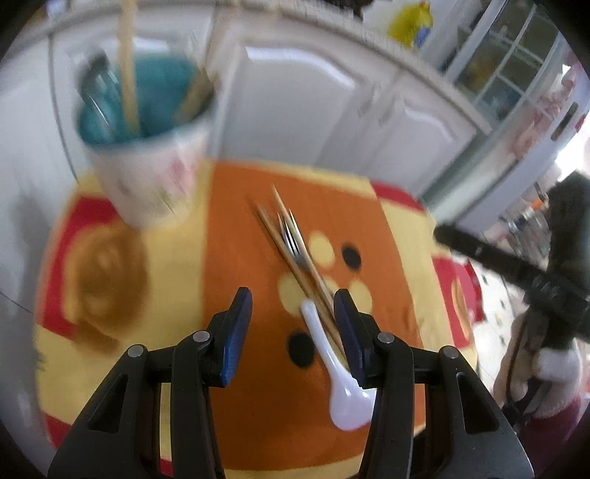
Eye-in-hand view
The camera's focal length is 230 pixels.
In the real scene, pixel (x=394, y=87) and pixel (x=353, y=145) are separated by 221 millimeters, point to point.
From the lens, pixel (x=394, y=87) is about 443 millimeters away.
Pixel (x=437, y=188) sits 823 millimeters from the camera.
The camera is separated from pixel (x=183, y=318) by 171 millimeters.
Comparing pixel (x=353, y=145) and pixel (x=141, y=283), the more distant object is pixel (x=353, y=145).
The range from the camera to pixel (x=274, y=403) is 157 millimeters.
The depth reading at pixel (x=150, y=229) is 197 millimeters.
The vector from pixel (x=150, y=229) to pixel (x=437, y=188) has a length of 1020 millimeters.
